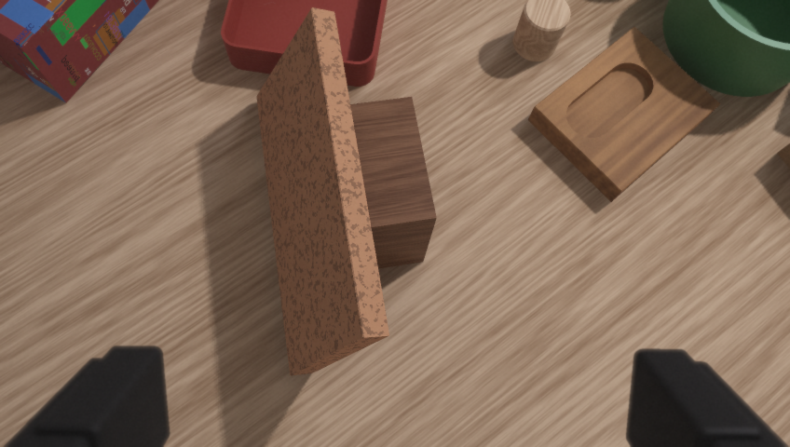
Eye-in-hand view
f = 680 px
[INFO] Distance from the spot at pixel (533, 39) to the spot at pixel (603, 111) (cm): 6.1cm
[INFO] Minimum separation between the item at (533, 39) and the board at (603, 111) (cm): 2.3cm
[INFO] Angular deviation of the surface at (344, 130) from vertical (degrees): 64°
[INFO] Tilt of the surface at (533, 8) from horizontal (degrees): 0°
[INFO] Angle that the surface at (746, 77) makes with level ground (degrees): 85°
